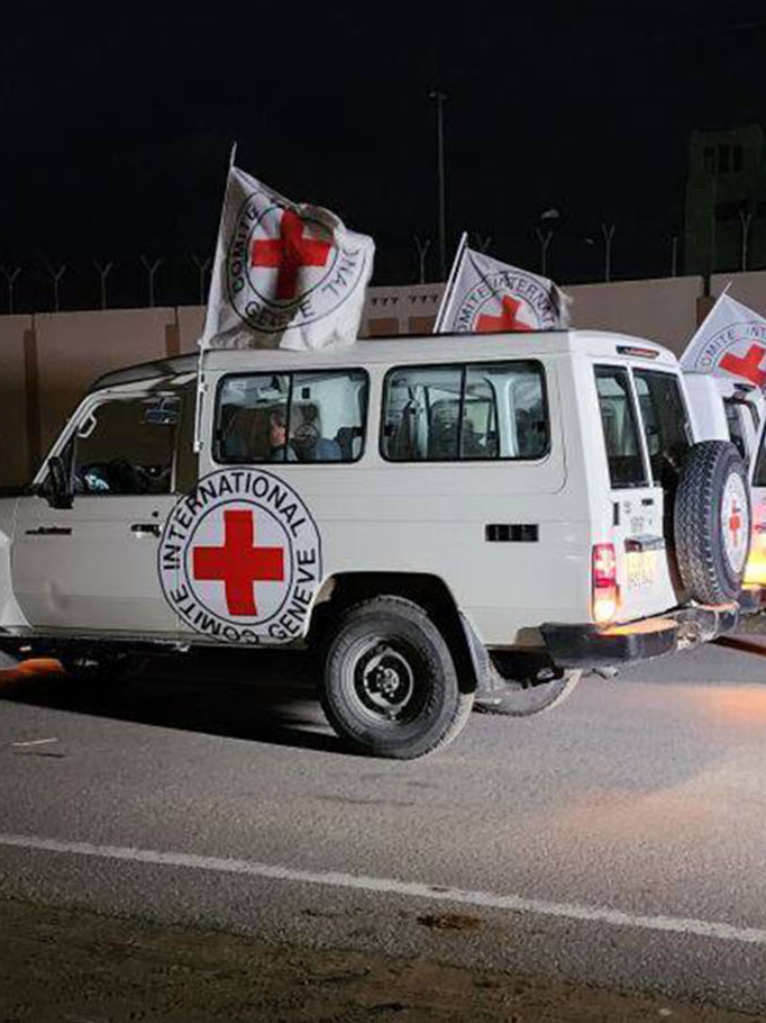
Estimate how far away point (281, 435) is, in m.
7.832
